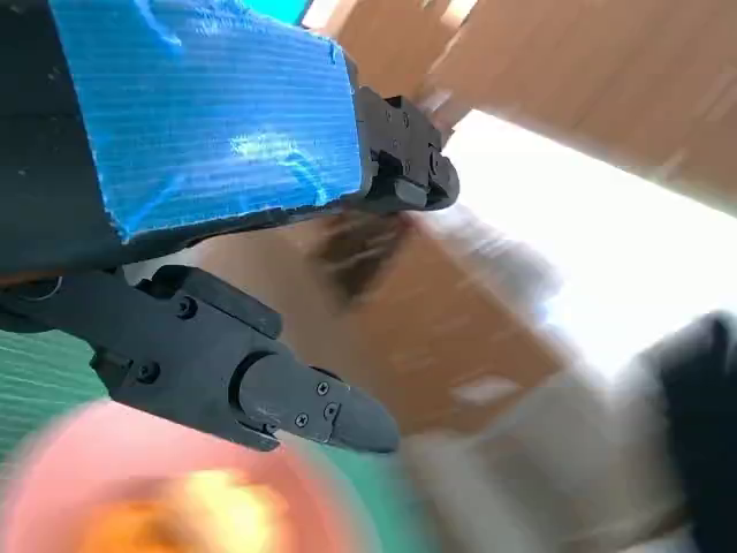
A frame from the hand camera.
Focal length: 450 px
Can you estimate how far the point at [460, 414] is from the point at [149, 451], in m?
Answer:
1.84 m
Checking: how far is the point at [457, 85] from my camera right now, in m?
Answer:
3.02 m
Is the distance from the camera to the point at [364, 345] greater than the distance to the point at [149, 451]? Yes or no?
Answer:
yes
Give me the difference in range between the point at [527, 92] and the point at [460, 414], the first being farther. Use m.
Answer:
0.54 m
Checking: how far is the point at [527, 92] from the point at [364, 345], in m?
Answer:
1.69 m
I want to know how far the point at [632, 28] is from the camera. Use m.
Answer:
2.16 m
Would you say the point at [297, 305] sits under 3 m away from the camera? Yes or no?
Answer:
yes
